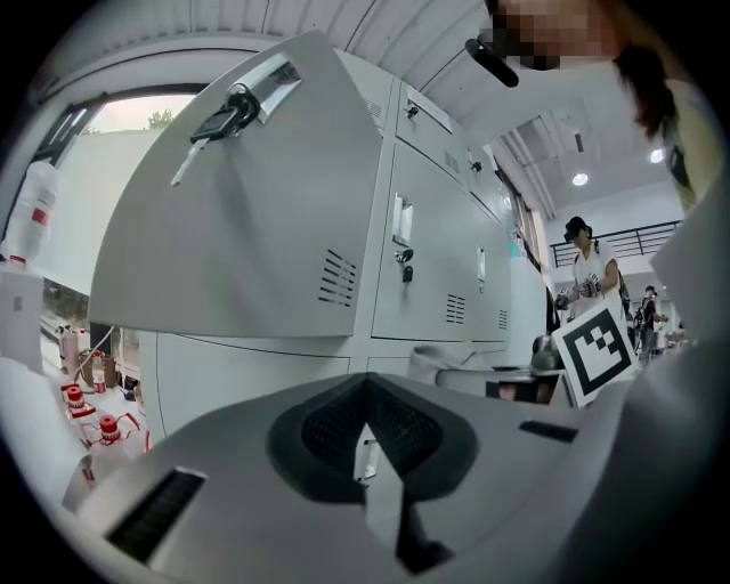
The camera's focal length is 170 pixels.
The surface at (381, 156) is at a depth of 11.5 inches.
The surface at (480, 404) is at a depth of 2.5 inches.
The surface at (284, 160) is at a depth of 4.7 inches.
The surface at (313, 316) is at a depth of 6.7 inches.
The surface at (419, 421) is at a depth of 2.5 inches.
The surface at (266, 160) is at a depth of 4.1 inches.
